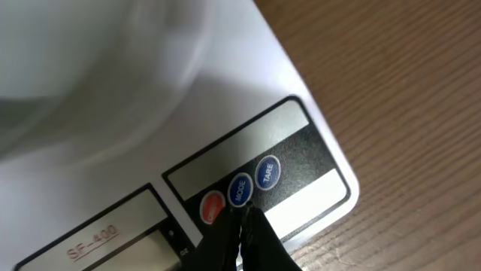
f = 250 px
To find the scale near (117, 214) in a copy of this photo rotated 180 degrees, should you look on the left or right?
right
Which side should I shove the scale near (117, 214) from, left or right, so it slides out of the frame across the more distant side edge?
left
